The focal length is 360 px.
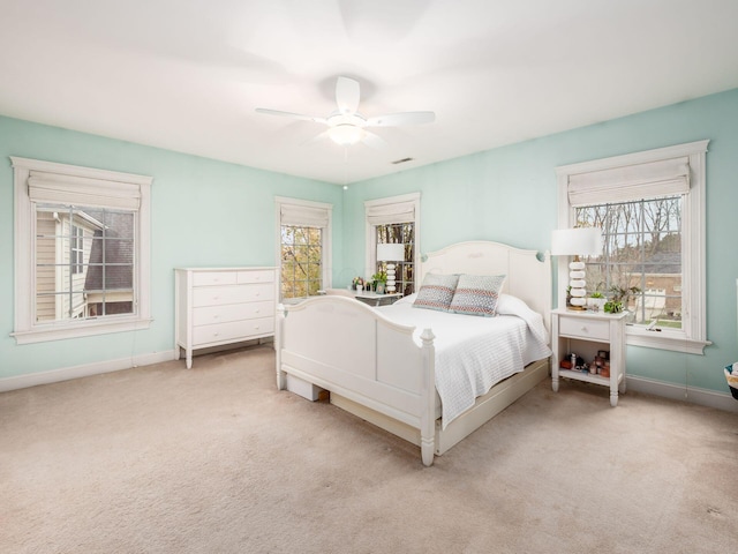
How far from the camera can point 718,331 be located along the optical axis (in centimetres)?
289

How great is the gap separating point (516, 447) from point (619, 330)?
1.51 metres

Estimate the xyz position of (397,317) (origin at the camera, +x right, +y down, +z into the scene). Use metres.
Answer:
(0.25, 0.37, 3.23)

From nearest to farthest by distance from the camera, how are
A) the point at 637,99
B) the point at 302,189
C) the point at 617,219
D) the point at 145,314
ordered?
the point at 637,99, the point at 617,219, the point at 145,314, the point at 302,189

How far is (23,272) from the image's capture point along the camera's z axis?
3.40 meters

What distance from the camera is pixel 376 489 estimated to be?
189 cm

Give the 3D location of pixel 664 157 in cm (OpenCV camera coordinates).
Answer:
(250, -101, 305)

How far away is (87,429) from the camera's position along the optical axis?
2.56 meters

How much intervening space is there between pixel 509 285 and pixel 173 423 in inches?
133

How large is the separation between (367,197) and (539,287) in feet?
9.74

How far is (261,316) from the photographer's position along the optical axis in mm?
4547

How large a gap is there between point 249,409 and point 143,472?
0.92 m

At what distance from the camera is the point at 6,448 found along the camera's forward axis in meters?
2.30

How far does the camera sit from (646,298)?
332 cm

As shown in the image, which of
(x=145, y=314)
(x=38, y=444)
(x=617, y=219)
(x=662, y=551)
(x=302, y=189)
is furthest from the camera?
(x=302, y=189)

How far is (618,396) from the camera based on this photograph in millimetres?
3143

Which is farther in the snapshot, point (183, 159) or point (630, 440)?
point (183, 159)

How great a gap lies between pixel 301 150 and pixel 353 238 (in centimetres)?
197

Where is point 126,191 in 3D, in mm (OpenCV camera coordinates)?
(-2642, -935, 3938)

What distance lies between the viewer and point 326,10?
189 cm

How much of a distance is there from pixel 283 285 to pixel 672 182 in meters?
4.64

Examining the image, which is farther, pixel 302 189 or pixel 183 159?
pixel 302 189

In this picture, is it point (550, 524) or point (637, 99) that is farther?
point (637, 99)
